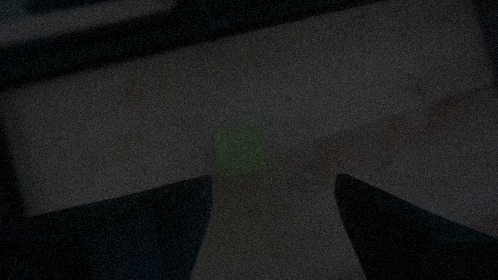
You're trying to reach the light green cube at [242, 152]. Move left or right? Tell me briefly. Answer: From what I can see, left.
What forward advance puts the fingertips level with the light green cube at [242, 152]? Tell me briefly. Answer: 4.8 centimeters or so.
